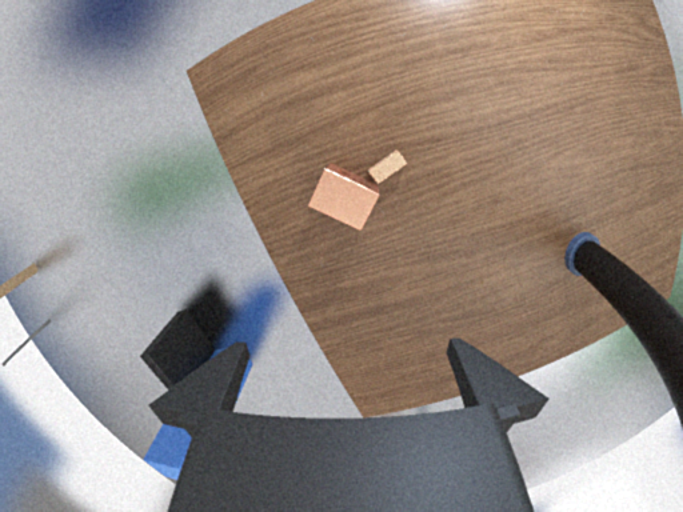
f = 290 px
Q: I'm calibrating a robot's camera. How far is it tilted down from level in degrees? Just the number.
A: 65
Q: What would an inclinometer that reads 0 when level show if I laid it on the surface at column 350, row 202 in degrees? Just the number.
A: 0
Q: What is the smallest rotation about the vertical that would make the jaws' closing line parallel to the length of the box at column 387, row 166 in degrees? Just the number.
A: 37
